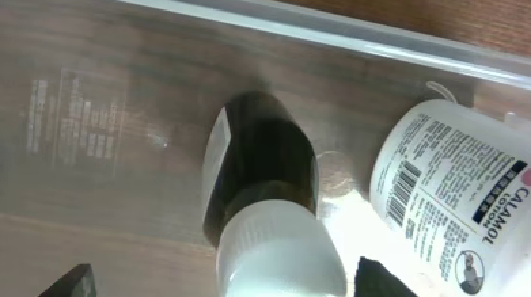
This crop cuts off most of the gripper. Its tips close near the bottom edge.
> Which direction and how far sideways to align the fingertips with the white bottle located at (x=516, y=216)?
right: 9.0 cm
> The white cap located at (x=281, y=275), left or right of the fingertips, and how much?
right: 1.7 cm
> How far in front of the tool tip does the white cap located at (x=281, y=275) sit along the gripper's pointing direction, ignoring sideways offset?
around 0.9 cm
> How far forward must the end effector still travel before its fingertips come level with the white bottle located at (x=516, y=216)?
around 3.5 cm
